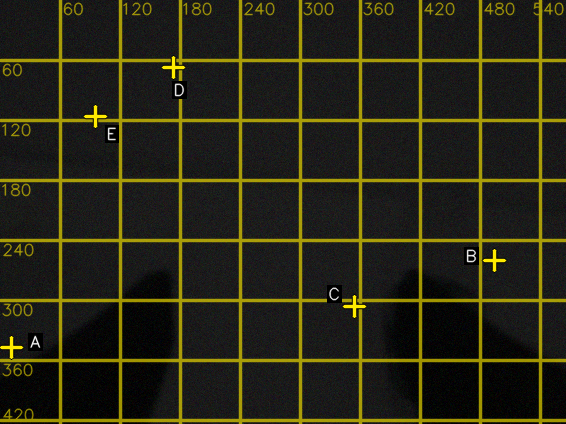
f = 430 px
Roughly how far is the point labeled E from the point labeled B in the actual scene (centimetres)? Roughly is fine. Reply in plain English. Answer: Approximately 59 cm.
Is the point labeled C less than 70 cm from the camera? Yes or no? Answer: Yes
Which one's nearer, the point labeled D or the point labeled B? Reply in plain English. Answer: Closer: the point labeled B
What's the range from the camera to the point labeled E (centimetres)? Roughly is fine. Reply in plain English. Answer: 69 cm or so.
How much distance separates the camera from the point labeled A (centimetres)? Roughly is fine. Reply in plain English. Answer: Looks like 38 cm.
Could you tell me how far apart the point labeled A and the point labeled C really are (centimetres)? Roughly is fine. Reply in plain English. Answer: Somewhere around 30 cm.
